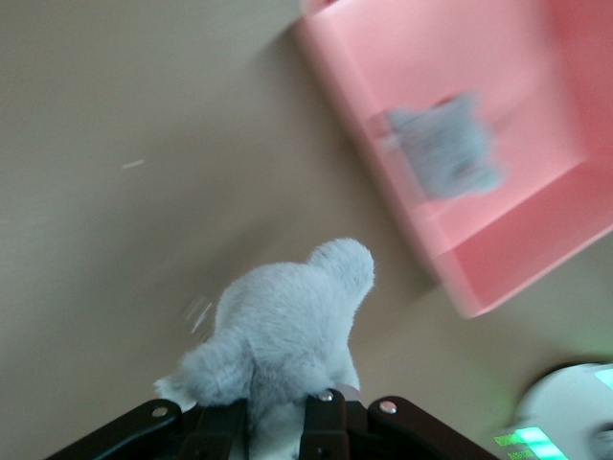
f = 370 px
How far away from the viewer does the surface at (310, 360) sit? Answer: approximately 12.5 centimeters
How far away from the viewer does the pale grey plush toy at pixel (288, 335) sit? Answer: approximately 13.0 centimeters
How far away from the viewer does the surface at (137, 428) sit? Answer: approximately 10.0 centimeters
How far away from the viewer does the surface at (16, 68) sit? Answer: approximately 29.0 centimeters
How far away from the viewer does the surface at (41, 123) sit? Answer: approximately 30.7 centimeters
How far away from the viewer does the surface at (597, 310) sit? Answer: approximately 53.4 centimeters
